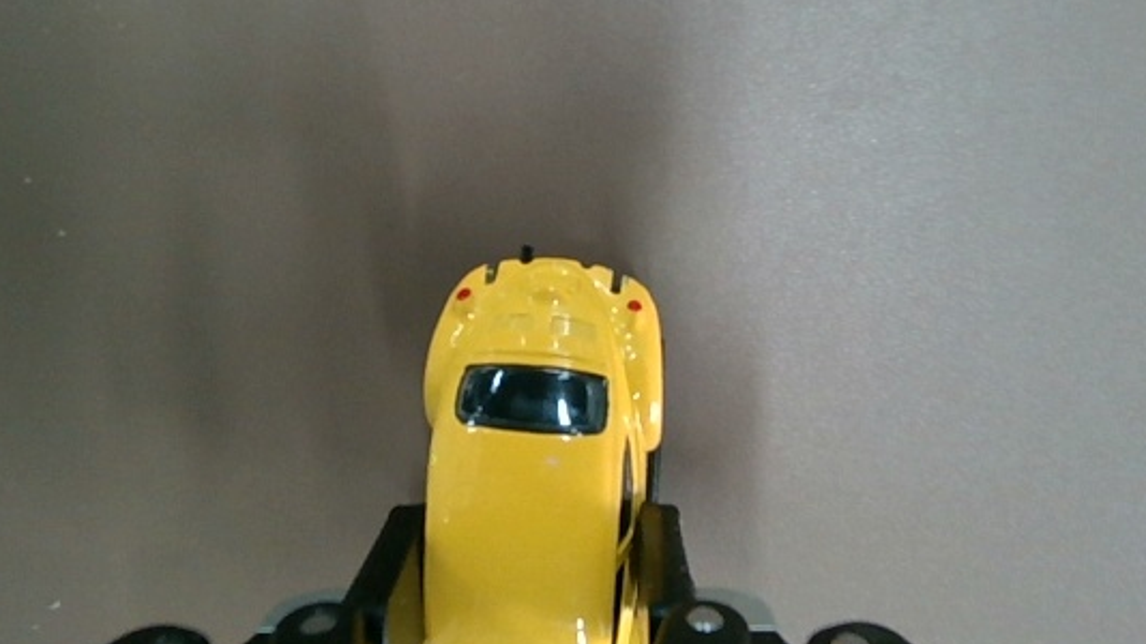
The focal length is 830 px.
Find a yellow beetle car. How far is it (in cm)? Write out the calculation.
Position in the image: (546, 350)
Edge pixels: (428, 494), (642, 501)
Size in pixels = √((642 - 428)² + (501 - 494)²) = 214 px
Actual size ≈ 3.9 cm
Distance = focal length × actual size / size in pixels = 830 × 3.9 / 214 = 15.1 cm
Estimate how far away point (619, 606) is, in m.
0.15
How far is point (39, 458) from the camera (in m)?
0.19
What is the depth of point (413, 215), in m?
0.18
